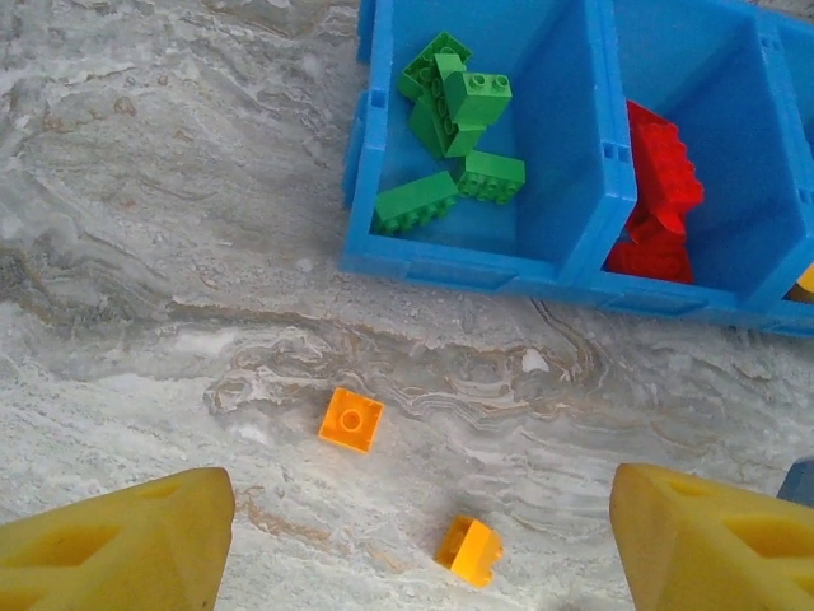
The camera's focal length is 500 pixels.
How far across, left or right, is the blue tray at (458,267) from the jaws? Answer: For the blue tray at (458,267): 2.5 cm right.
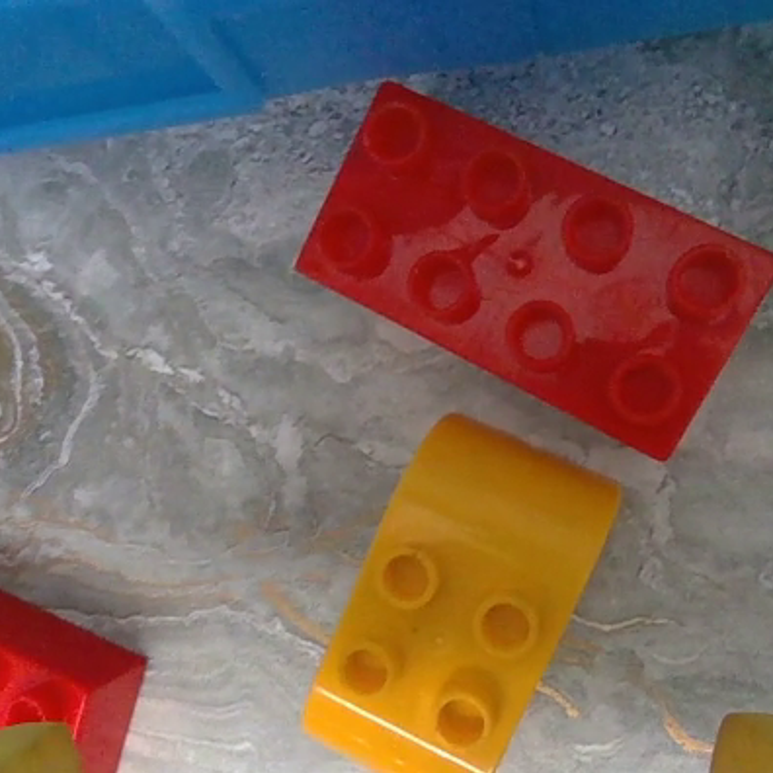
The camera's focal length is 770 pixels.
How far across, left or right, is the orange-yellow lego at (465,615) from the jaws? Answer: For the orange-yellow lego at (465,615): 1.1 cm right.
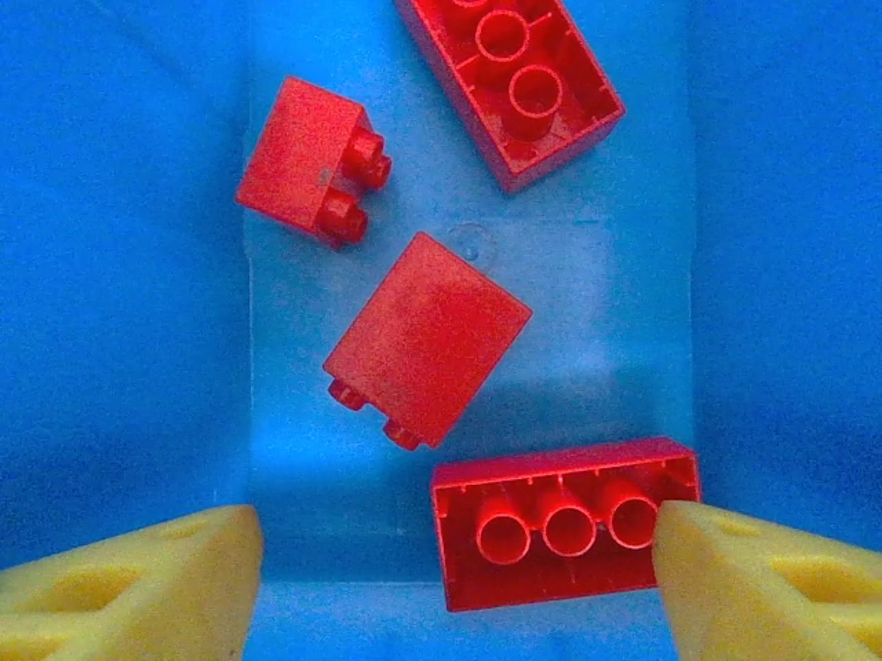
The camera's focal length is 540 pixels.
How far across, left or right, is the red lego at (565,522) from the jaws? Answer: For the red lego at (565,522): 2.7 cm right.
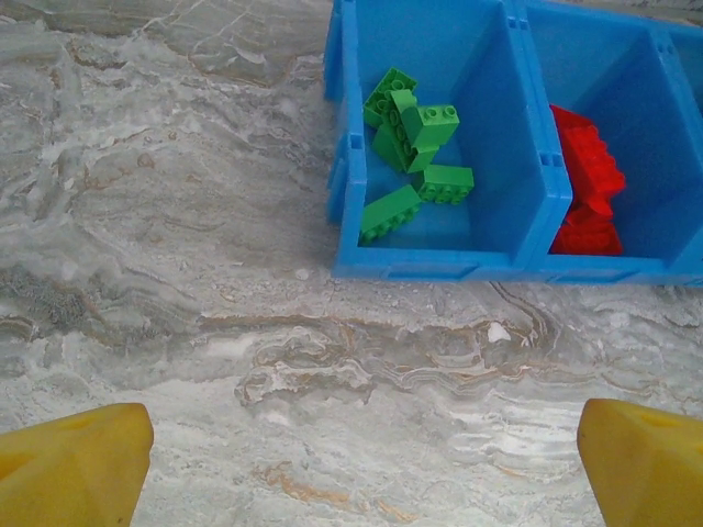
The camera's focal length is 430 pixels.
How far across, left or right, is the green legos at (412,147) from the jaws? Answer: For the green legos at (412,147): 4.1 cm right.
